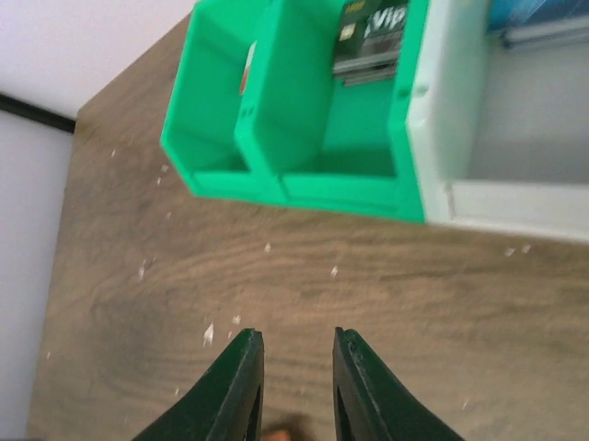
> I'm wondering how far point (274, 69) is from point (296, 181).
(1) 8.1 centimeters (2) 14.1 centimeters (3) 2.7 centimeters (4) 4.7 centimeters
(1)
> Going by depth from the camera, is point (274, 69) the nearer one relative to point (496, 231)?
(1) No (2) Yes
(1)
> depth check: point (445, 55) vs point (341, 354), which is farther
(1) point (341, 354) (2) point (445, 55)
(2)
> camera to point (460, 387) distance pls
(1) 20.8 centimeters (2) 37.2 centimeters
(1)
